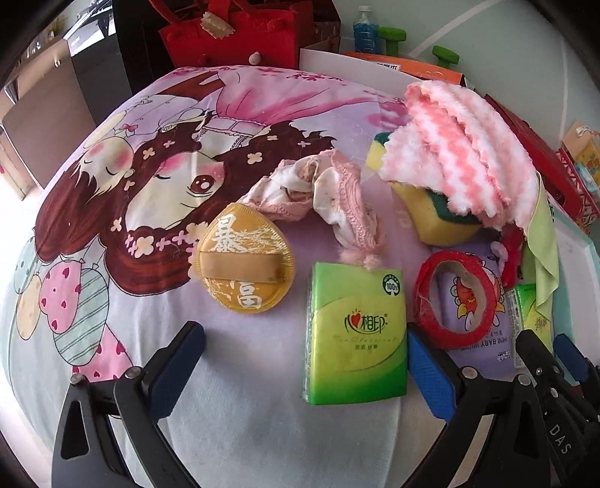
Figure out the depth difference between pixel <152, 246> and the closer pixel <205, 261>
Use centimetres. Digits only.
2.3
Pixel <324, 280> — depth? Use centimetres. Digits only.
9.9
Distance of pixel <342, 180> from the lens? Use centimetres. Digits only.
9.4
